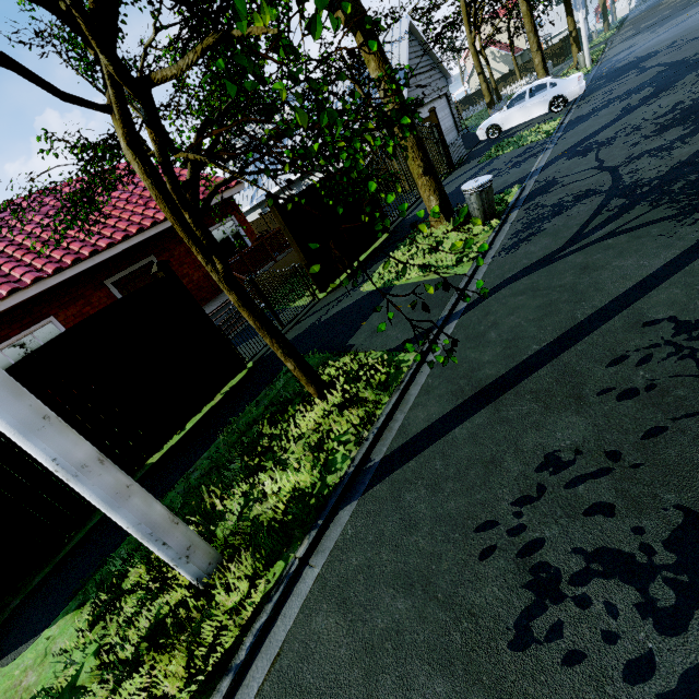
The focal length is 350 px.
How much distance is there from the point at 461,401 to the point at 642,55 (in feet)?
78.4

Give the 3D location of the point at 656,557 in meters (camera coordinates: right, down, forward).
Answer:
(1.76, 1.19, 2.00)

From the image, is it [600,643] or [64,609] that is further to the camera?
[64,609]

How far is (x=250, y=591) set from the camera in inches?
121

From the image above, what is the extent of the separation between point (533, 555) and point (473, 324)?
318 cm

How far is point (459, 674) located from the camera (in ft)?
6.59

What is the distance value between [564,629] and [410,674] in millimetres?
938

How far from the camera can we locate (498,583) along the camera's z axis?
2.27 meters

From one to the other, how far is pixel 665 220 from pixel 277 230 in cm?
1165

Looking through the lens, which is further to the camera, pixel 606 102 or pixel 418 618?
pixel 606 102

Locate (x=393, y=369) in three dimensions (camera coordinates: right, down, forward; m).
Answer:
(0.63, 0.29, 4.96)

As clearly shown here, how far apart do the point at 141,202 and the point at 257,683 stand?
45.4ft

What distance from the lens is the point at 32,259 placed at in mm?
9461

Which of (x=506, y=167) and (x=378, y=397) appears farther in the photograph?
(x=506, y=167)

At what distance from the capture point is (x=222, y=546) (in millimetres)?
3705

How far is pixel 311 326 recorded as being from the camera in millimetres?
7844

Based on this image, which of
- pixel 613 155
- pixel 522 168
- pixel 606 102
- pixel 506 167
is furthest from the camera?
pixel 606 102

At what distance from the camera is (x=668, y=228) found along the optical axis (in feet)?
14.8

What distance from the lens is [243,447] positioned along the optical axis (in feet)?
16.5

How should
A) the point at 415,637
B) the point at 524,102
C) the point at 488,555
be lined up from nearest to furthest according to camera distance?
1. the point at 415,637
2. the point at 488,555
3. the point at 524,102

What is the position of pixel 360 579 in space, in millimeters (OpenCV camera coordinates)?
(90, 1808, 2748)

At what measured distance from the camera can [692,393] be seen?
2.65 metres

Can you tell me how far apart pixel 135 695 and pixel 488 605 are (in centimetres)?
291
